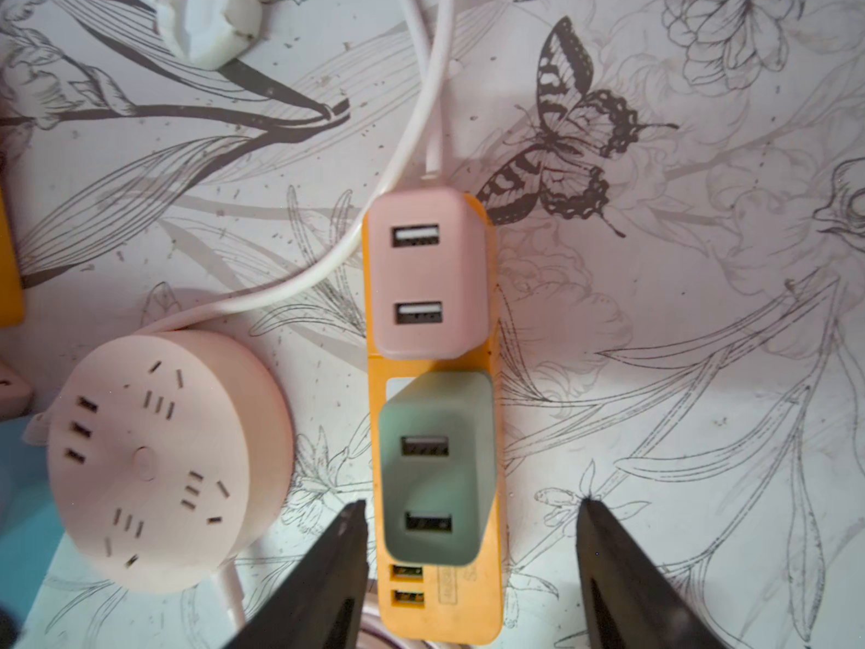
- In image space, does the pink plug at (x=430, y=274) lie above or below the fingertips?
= Above.
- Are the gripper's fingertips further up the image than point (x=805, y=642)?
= Yes.
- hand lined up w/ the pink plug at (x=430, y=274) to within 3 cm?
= No.
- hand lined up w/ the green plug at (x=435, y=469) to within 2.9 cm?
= Yes.
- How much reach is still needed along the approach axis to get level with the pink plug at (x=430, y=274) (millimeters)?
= 24
